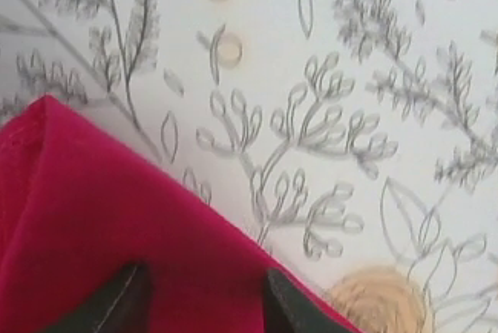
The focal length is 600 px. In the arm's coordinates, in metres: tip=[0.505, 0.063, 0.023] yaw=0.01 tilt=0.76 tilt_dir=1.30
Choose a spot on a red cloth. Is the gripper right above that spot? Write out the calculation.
Red cloth: pixel (58, 206)
Spot straight below the gripper: (200, 280)
Offset right in the image ≈ -0.034 m
Offset up in the image ≈ 0.021 m
Image right, in the arm's axes = (cos(yaw), sin(yaw)) = (cos(0.01), sin(0.01)) = (1.000, 0.010)
Image up, in the arm's axes = (-sin(yaw), cos(yaw)) = (-0.010, 1.000)
Move = offset right × image right + offset up × image up = -0.034 × (1.000, 0.010) + 0.021 × (-0.010, 1.000) = (-0.034, 0.021) m
Target = tip + move = (0.505, 0.063) + (-0.034, 0.021) = (0.471, 0.084) m
Distance to move = √((-0.034)² + 0.021²) = 0.040 m
Lined up (within 0.02 m)? 0.040 ≥ 0.02, so no
